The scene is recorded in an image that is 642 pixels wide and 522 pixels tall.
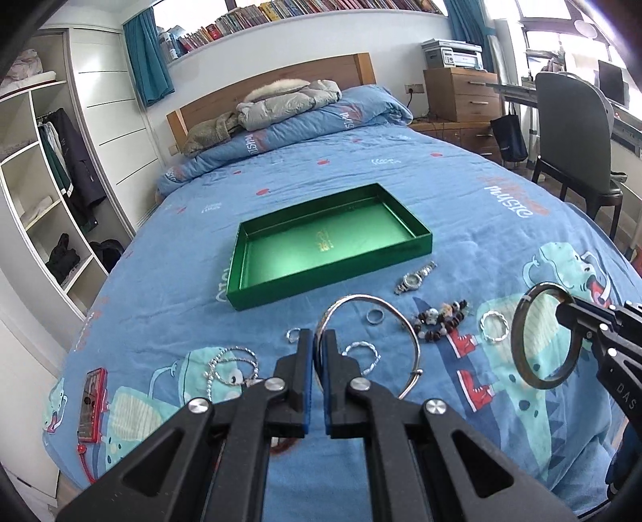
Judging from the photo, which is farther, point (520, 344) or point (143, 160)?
point (143, 160)

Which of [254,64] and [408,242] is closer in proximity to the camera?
[408,242]

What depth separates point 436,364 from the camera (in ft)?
0.71

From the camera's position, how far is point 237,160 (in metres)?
1.23

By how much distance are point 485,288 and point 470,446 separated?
282 millimetres

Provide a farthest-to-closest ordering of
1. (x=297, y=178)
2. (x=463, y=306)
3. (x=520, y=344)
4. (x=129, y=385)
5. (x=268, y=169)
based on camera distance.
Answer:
(x=268, y=169)
(x=297, y=178)
(x=129, y=385)
(x=463, y=306)
(x=520, y=344)

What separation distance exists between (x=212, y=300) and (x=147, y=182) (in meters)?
1.63

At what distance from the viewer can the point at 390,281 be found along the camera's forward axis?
12.33 inches

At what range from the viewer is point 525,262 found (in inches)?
10.50

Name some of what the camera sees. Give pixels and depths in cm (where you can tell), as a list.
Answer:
- grey jacket (289, 100): 110.2 cm
- thin silver bangle (405, 337)
- silver chain (229, 366)
- wristwatch (413, 279): 30.0 cm
- small ring (375, 317)

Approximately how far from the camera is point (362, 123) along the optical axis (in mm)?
1193

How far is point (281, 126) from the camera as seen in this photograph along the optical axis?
116.4 cm

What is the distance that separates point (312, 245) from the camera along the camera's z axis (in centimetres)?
41.6

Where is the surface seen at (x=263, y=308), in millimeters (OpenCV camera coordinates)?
(-75, 53, 334)

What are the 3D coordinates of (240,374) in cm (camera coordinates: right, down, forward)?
(-9.2, 12.4, 26.7)

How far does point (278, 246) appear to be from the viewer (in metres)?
0.44

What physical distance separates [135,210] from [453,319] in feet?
5.64

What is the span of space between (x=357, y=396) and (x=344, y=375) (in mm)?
13
